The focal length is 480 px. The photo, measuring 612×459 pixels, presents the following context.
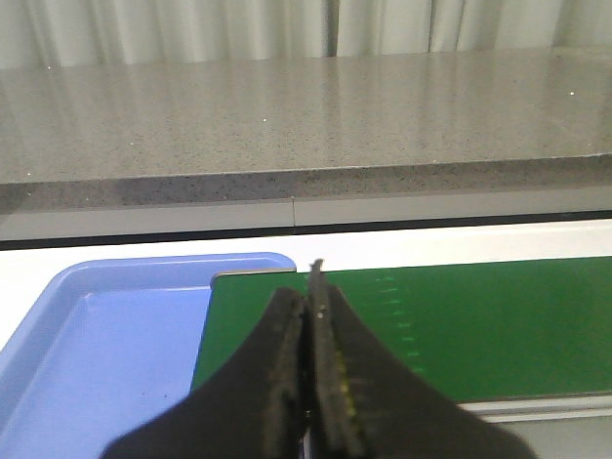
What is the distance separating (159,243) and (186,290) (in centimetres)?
11.7

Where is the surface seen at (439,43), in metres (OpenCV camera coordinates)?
(0.298, -0.415, 1.064)

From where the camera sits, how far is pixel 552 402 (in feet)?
1.076

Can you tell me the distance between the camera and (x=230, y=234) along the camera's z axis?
641 millimetres

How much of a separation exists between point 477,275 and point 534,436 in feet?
0.435

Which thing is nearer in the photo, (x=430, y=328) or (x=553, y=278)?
(x=430, y=328)

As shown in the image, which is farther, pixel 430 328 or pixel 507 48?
pixel 507 48

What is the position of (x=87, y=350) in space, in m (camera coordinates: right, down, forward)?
(-0.209, 0.115, 0.470)

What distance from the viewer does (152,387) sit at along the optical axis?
43.1cm

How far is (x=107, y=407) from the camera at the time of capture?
16.29 inches

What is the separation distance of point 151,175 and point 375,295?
0.323m

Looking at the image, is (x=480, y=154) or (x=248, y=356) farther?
(x=480, y=154)

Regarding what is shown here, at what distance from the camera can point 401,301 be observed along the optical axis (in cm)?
41.2

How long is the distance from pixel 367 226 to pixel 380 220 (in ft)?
0.061

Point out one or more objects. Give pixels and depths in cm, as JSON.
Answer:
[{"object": "blue tray", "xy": [101, 336], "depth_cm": 48.5}]

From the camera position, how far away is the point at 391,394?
0.221ft

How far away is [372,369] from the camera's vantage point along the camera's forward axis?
0.075 meters

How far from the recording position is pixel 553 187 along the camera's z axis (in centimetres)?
61.8
